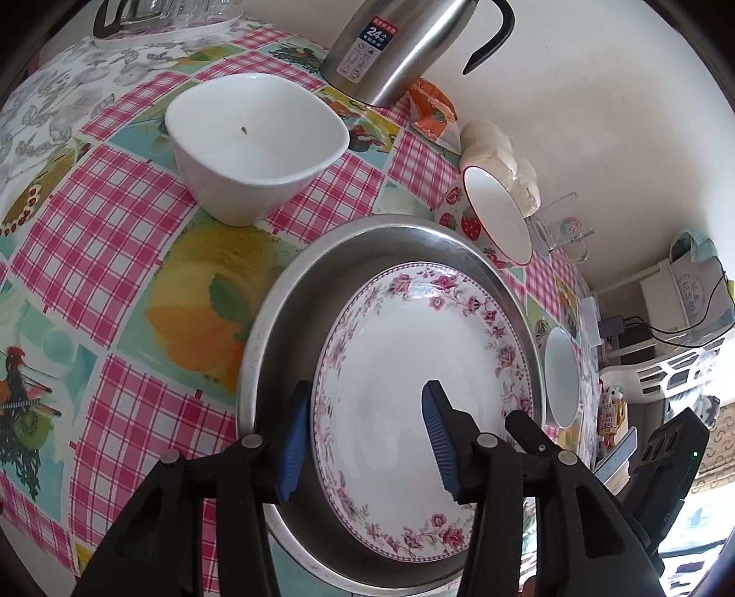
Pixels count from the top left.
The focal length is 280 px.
So how far away from us is the point at column 458, row 401 in this picture? [inches] 7.3
closer one? the point at column 463, row 124 / the point at column 142, row 315 point at column 142, row 315
Which is the closer of the two, the point at column 471, row 337 or the point at column 330, row 237? point at column 330, row 237
